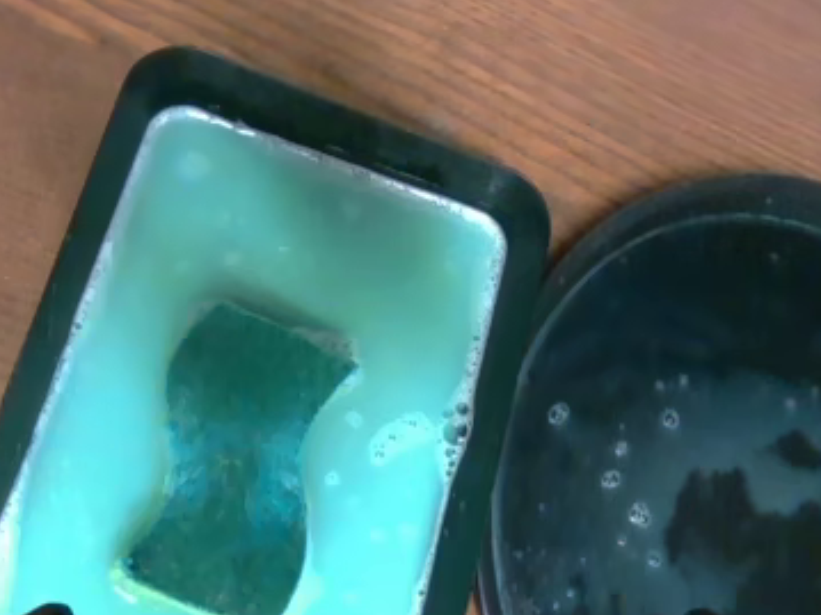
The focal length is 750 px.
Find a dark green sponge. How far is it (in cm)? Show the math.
Location: (238, 467)
Endpoints: (201, 606), (271, 324)
Apparent span = sqrt((271 - 201)**2 + (606 - 324)**2) = 291 px
Physical span ~ 11.9 cm
Distance = focal length * physical span / apparent span = 750 * 11.9 / 291 = 30.7 cm
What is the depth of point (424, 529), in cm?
32.2
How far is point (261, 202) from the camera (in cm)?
32.8
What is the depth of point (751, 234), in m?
0.381
